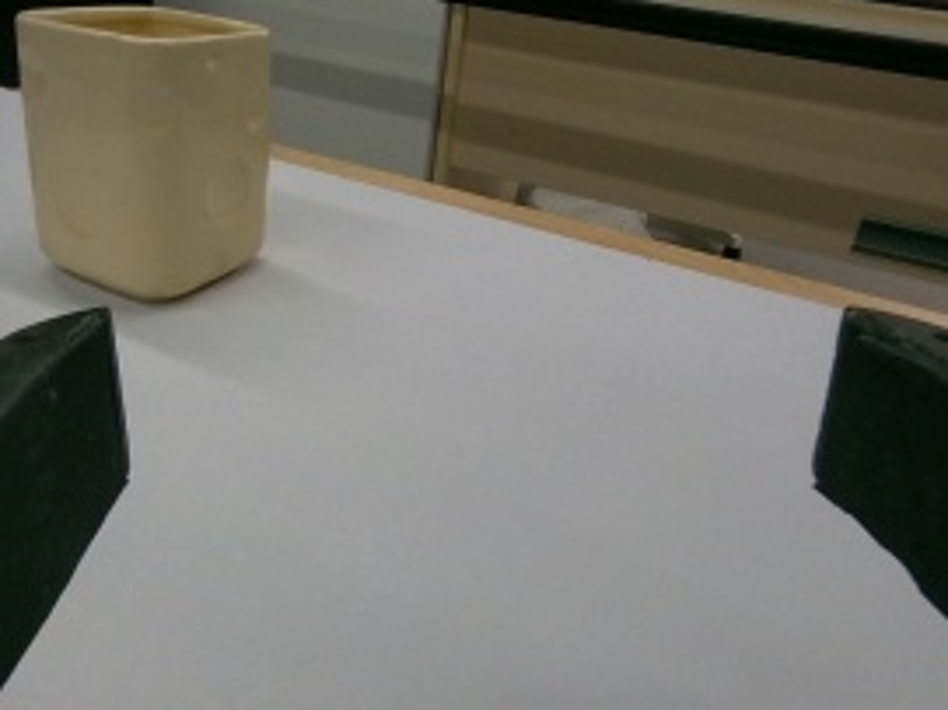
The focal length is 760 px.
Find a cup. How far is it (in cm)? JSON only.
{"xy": [145, 78], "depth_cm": 27.4}
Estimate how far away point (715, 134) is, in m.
1.36
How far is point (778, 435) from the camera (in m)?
0.28
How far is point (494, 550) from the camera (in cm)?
21.2
